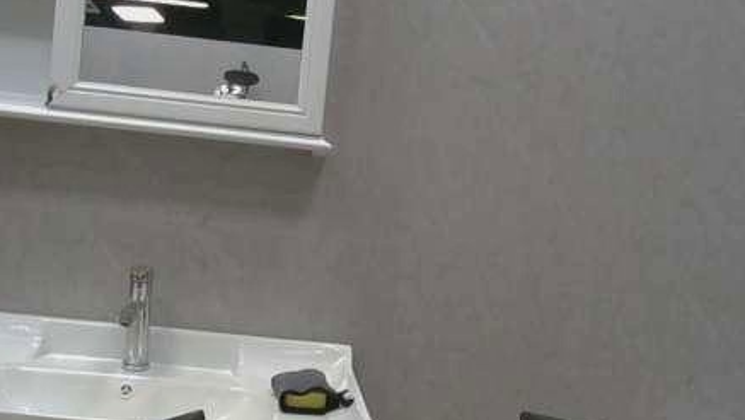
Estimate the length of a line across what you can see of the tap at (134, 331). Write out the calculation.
True span ≈ 19.4 cm
Edges: (133, 371), (137, 267)
Span in the image = sqrt((137 - 133)^2 + (371 - 267)^2) = 104 px
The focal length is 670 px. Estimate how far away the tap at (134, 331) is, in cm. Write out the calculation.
Distance = focal length * true span / span in the image = 670 * 19.4 / 104 = 125.0 cm
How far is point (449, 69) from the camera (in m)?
1.273
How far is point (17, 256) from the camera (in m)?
1.266
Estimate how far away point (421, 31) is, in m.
1.265
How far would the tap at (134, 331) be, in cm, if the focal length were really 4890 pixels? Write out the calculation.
Distance = focal length * true span / span in the image = 4890 * 19.4 / 104 = 912.2 cm
